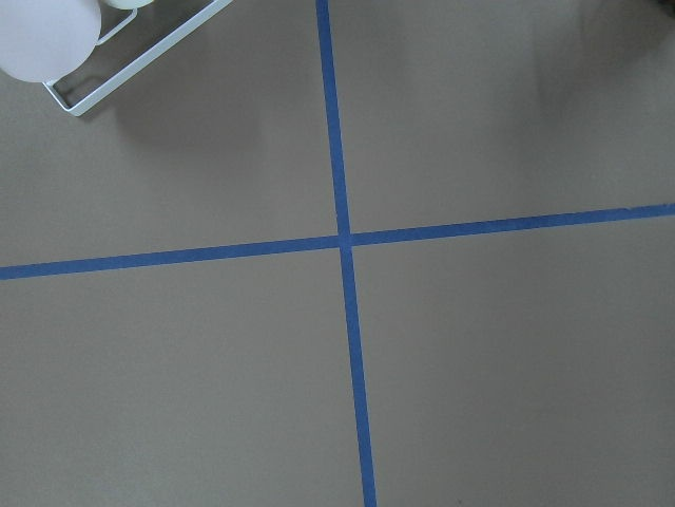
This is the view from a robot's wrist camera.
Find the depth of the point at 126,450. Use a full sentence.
The point at 126,450 is at a depth of 39.1 cm.

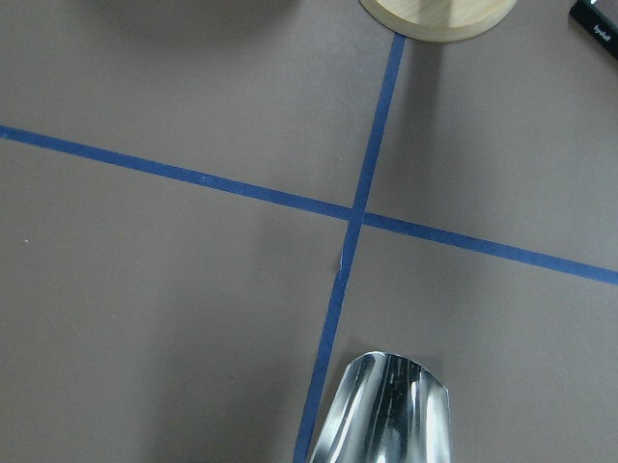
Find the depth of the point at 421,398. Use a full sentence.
The point at 421,398 is at a depth of 31.2 cm.

